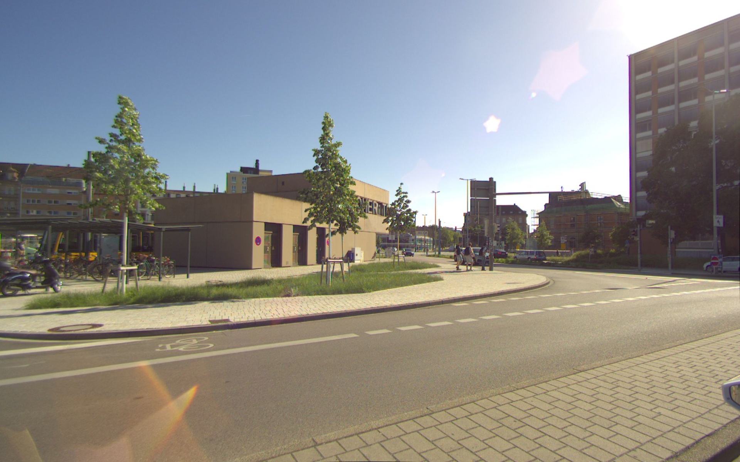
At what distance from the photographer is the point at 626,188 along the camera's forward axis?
7380cm

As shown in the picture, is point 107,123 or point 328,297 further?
point 107,123

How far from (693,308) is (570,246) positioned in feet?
254

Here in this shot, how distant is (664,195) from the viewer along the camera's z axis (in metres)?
46.0

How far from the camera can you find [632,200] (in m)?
73.0

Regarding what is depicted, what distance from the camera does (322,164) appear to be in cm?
1367

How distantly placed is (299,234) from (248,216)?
553 centimetres

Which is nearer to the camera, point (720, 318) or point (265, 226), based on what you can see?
point (720, 318)

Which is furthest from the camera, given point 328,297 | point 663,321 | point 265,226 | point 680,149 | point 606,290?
point 680,149

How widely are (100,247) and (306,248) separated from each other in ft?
42.2

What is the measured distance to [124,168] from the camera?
10.9 metres

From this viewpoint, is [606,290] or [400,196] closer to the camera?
[606,290]

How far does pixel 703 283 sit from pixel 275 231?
22400 millimetres

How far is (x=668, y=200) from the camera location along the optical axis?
159 feet

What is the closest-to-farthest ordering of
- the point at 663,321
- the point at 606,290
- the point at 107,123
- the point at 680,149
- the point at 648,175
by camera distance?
the point at 663,321
the point at 107,123
the point at 606,290
the point at 680,149
the point at 648,175

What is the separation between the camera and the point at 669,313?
783 cm

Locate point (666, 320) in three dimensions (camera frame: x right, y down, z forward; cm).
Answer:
(555, 158, 716)

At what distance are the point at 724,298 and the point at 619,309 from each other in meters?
4.03

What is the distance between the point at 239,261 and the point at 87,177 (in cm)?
1265

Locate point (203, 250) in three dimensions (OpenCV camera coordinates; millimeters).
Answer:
(-11039, 1055, 24769)

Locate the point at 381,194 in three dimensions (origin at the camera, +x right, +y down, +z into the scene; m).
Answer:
(0.98, -4.14, 41.77)

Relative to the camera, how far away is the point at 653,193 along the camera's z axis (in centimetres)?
4840

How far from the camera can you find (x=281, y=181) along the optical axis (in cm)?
3367
